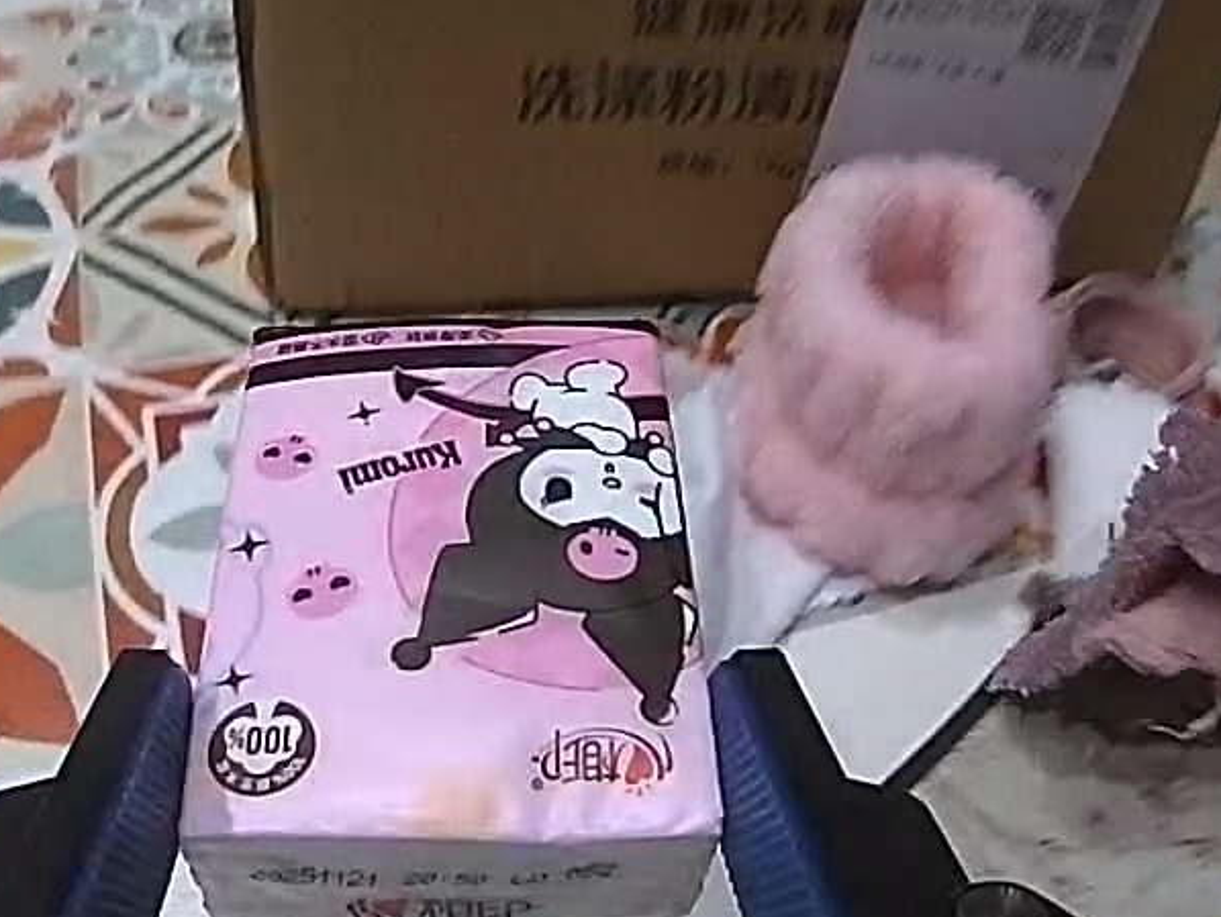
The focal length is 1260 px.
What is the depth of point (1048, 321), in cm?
21.1
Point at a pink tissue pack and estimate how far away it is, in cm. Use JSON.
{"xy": [456, 707], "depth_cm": 11.5}
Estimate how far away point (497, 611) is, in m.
0.123
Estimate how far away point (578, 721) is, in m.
0.113
